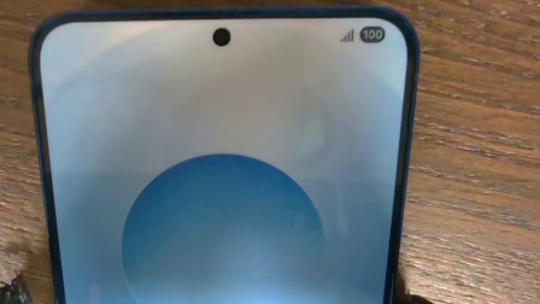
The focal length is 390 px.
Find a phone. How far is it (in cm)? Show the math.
Pixel: (224, 115)
Endpoints: (45, 199), (403, 199)
Apparent size = 403 - 45 = 358 px
Real size ~ 7.3 cm
Depth = focal length * real size / apparent size = 390 * 7.3 / 358 = 8.0 cm
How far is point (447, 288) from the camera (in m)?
0.095
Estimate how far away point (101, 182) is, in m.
0.079
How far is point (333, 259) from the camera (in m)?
0.083
